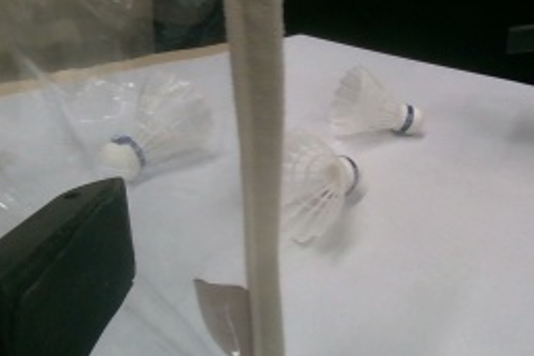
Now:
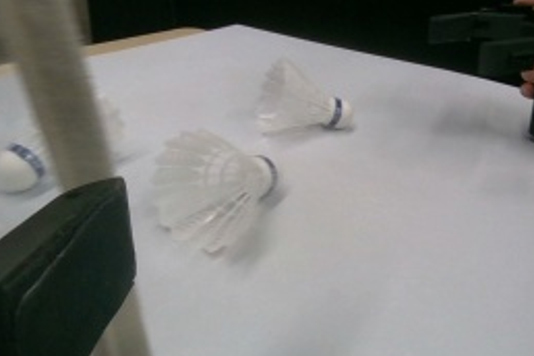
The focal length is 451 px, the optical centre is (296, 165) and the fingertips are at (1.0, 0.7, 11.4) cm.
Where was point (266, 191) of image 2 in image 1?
[349, 189]
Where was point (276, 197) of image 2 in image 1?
[356, 196]
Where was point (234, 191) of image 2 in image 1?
[318, 188]
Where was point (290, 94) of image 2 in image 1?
[364, 100]
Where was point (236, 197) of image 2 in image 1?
[320, 194]
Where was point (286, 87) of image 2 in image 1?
[361, 93]
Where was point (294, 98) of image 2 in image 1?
[368, 104]
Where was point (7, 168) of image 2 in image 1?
[116, 158]
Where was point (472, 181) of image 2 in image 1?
out of view
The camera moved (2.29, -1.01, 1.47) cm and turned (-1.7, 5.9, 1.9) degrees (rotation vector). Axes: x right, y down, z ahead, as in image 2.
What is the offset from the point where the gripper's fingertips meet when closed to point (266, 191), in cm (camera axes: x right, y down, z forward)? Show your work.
Match in image 1: (349, 189)
Lens distortion: small
Corrected for the turn = (349, 189) rotated by (1.7, -5.9, -1.9) degrees = (303, 174)
Parallax in x = 303 - 266 = 37 px
Pixels from centre = 303 - 296 = 7 px
Depth = (focal length * move right - pixels from centre * move ahead) / parallax = (451 * 2.29 - 7 * 1.47) / 37 = (1032.79 - 10.29) / 37 = 1022.5 / 37 = 27.6 cm
Right of the camera = (x - centre x) * depth / focal length = (266 - 296) * 27.6 / 451 = -1.8 cm
Down from the camera = (y - centre y) * depth / focal length = (191 - 165) * 27.6 / 451 = 1.6 cm
From the fingertips = (right, down, depth) - fingertips = (-1.8, 1.6, 27.6) - (1.0, 0.7, 11.4) = (-2.8, 0.9, 16.2) cm
Between the fingers? no
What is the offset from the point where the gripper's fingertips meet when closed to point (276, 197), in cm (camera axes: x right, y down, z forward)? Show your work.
Match in image 1: (356, 196)
Lens distortion: small
Corrected for the turn = (356, 196) rotated by (1.7, -5.9, -1.9) degrees = (310, 181)
Parallax in x = 310 - 276 = 34 px
Pixels from centre = 310 - 296 = 14 px
Depth = (focal length * move right - pixels from centre * move ahead) / parallax = (451 * 2.29 - 14 * 1.47) / 34 = (1032.79 - 20.58) / 34 = 1012.21 / 34 = 29.8 cm
Right of the camera = (x - centre x) * depth / focal length = (276 - 296) * 29.8 / 451 = -1.3 cm
Down from the camera = (y - centre y) * depth / focal length = (197 - 165) * 29.8 / 451 = 2.1 cm
From the fingertips = (right, down, depth) - fingertips = (-1.3, 2.1, 29.8) - (1.0, 0.7, 11.4) = (-2.3, 1.4, 18.4) cm
Between the fingers? no
